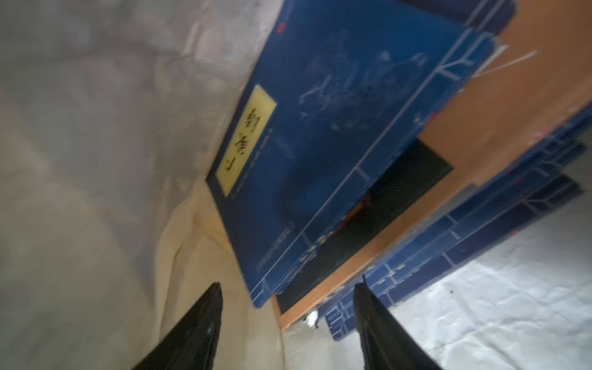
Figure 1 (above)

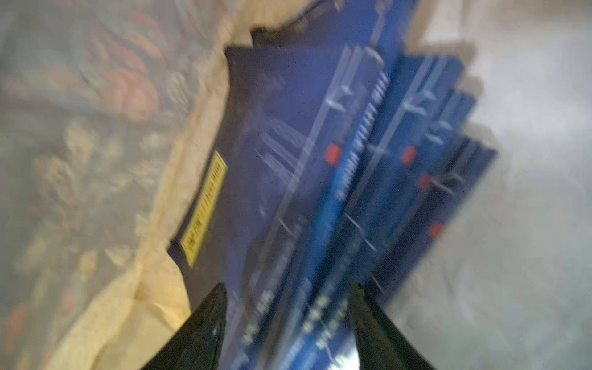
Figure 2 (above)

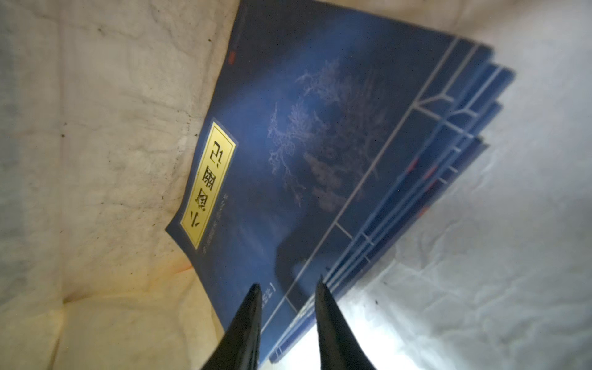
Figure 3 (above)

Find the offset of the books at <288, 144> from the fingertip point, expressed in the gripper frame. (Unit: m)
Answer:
0.001 m to the left, then 0.056 m up, then 0.039 m forward
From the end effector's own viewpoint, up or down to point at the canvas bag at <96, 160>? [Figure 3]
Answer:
up
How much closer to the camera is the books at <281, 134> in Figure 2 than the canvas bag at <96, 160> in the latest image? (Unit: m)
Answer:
0.029 m
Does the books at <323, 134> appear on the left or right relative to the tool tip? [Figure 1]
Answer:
right
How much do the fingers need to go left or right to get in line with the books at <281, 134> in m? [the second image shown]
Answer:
0.005 m to the left
